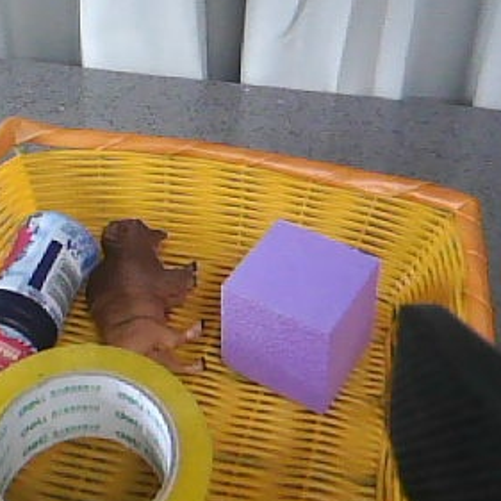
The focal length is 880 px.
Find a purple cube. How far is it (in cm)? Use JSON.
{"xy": [296, 300], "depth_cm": 42.8}
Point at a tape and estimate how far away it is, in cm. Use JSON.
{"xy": [88, 389], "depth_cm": 41.1}
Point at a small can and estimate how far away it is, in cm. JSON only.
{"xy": [52, 259], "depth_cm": 46.5}
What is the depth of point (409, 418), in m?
0.109
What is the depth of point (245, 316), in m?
0.437
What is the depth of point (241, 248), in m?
0.523
